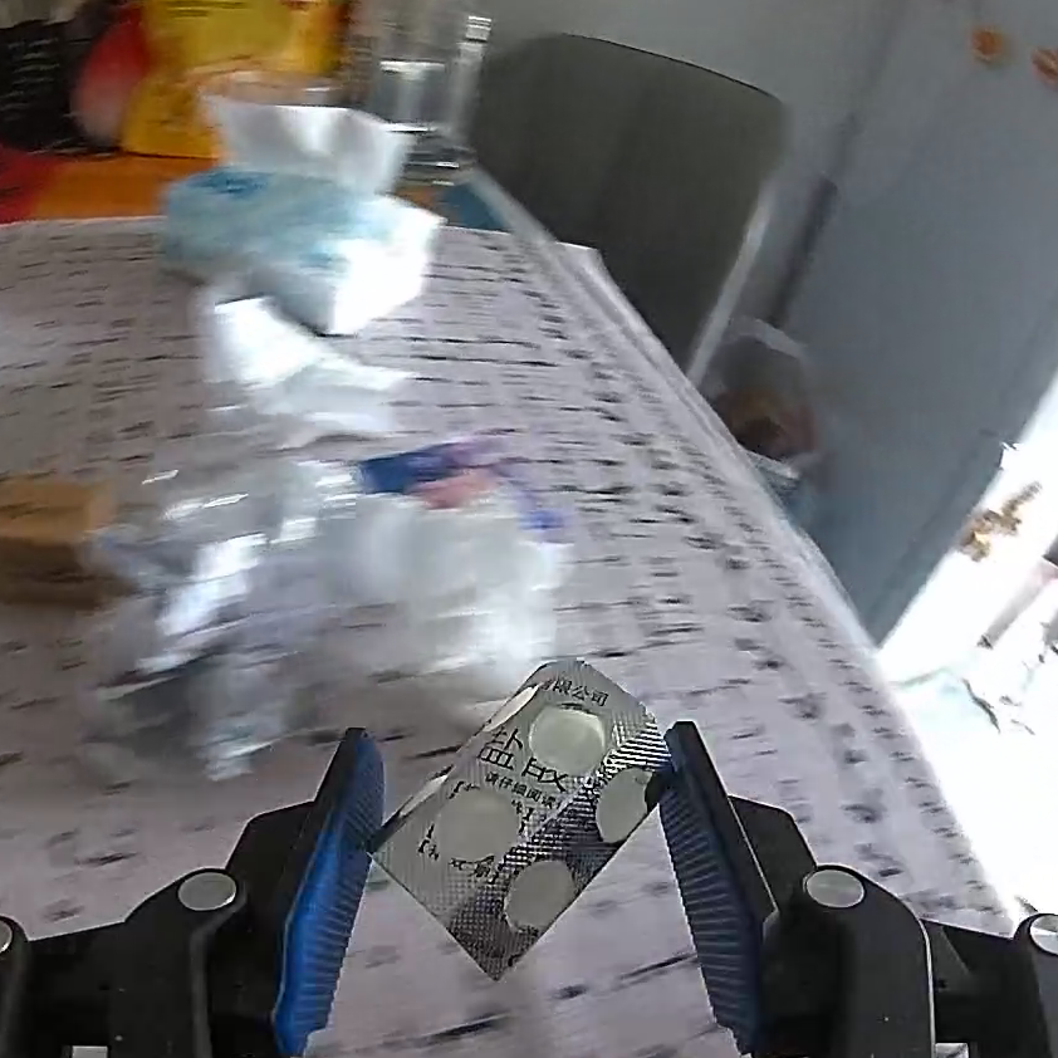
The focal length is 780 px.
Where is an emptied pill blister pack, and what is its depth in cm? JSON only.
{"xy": [540, 798], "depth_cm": 9.8}
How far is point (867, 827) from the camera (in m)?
0.232
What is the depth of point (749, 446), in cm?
117.8
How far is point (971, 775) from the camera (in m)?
1.242
